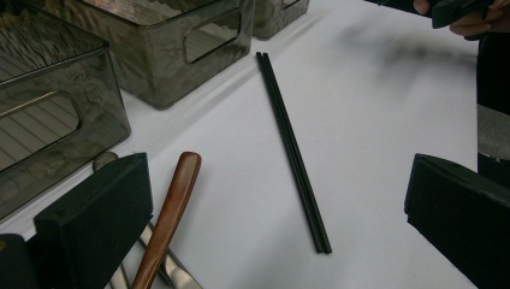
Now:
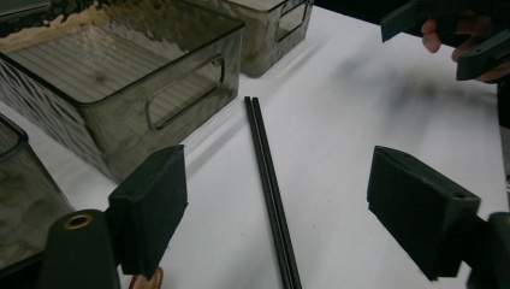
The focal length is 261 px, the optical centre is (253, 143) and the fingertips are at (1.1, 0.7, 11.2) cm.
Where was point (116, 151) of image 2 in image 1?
[160, 76]
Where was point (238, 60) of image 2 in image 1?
[252, 19]
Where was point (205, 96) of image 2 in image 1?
[226, 44]
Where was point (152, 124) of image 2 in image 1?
[187, 59]
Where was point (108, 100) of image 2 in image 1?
[158, 27]
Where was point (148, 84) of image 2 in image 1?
[187, 20]
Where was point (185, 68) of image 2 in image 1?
[213, 13]
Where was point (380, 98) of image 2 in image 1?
[377, 56]
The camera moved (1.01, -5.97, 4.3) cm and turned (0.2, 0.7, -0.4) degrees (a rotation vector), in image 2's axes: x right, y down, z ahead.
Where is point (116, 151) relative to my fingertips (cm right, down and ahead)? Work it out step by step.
In image 1: (160, 76)
Lens distortion: small
Without the rotation = (160, 76) rotated by (-0.2, -0.7, 0.4) degrees = (157, 76)
Shift in y = 76 - 151 = -75 px
Pixels from centre = 76 - 143 = -67 px
Depth = (focal length * move down - pixels from centre * move ahead) / shift = (261 * (-5.97) - (-67) * 4.3) / (-75) = (-1558.17 - (-288.1)) / (-75) = -1270.07 / (-75) = 16.9 cm
Right of the camera = (x - centre x) * depth / focal length = (116 - 253) * 16.9 / 261 = -8.9 cm
Down from the camera = (y - centre y) * depth / focal length = (151 - 143) * 16.9 / 261 = 0.5 cm
From the fingertips = (right, down, depth) - fingertips = (-8.9, 0.5, 16.9) - (1.1, 0.7, 11.2) = (-10.0, -0.2, 5.7) cm
Would closing now pinch that exact spot? no
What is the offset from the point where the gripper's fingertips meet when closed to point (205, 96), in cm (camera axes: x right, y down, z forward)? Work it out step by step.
In image 1: (226, 44)
Lens distortion: small
Without the rotation = (226, 44) rotated by (-0.2, -0.7, 0.4) degrees = (223, 45)
Shift in y = 45 - 96 = -51 px
Pixels from centre = 45 - 143 = -98 px
Depth = (focal length * move down - pixels from centre * move ahead) / shift = (261 * (-5.97) - (-98) * 4.3) / (-51) = (-1558.17 - (-421.4)) / (-51) = -1136.77 / (-51) = 22.3 cm
Right of the camera = (x - centre x) * depth / focal length = (205 - 253) * 22.3 / 261 = -4.1 cm
Down from the camera = (y - centre y) * depth / focal length = (96 - 143) * 22.3 / 261 = -4.0 cm
From the fingertips = (right, down, depth) - fingertips = (-4.1, -4.0, 22.3) - (1.1, 0.7, 11.2) = (-5.2, -4.7, 11.1) cm
Would closing now pinch that exact spot? no
